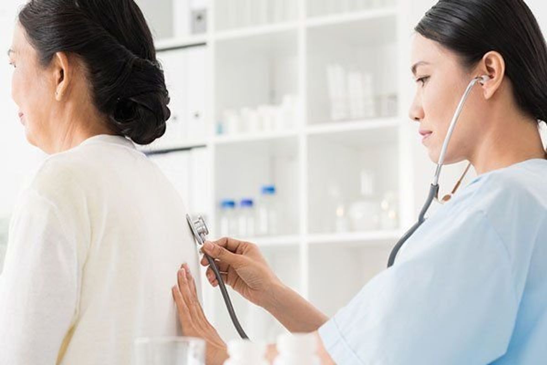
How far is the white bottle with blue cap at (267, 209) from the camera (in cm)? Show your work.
Opposite edges: (266, 184), (268, 235)
Actual span: about 16.0 cm
Span in the image = sqrt((268 - 266)^2 + (235 - 184)^2) = 51 px
Focal length: about 1600 px
Depth = focal length * actual span / span in the image = 1600 * 16.0 / 51 = 502.0 cm
